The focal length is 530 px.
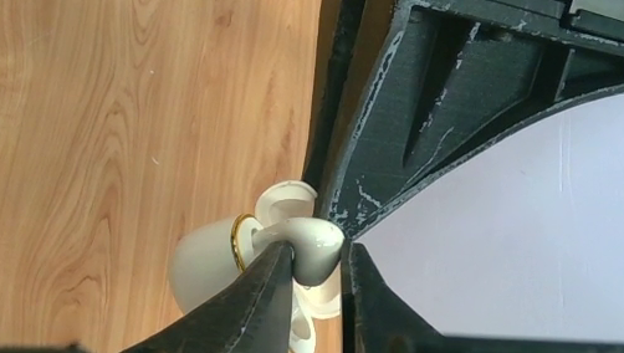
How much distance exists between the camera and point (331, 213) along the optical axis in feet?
0.530

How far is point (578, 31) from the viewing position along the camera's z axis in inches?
5.71

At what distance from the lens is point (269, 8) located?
517mm

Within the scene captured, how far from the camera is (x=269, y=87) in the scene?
0.512 metres

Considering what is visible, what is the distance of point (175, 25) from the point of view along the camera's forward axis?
0.415m

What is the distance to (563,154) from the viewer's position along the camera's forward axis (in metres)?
0.526

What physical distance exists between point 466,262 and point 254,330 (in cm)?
49.9

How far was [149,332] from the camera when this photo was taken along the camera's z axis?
38.3 centimetres

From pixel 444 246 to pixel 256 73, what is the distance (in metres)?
0.268

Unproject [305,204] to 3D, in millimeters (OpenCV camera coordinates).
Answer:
(-2, 9, 171)

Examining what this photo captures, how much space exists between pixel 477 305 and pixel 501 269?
0.044 meters

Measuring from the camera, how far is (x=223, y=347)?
7.9 cm

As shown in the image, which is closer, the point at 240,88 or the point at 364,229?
the point at 364,229

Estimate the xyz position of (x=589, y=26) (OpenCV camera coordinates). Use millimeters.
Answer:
(76, -41, 144)

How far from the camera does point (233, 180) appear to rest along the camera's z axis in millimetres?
466

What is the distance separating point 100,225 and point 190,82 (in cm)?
13.6

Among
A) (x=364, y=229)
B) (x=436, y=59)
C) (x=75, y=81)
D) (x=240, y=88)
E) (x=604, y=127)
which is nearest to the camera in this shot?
(x=436, y=59)

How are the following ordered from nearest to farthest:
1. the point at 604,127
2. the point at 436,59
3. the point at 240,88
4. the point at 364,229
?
the point at 436,59
the point at 364,229
the point at 240,88
the point at 604,127

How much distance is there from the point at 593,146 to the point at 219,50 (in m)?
0.366

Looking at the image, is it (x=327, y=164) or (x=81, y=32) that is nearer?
(x=327, y=164)

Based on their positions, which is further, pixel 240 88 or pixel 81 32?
pixel 240 88

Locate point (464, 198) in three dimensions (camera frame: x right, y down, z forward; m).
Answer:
(0.165, 0.024, 0.570)

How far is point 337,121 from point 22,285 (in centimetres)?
24.4
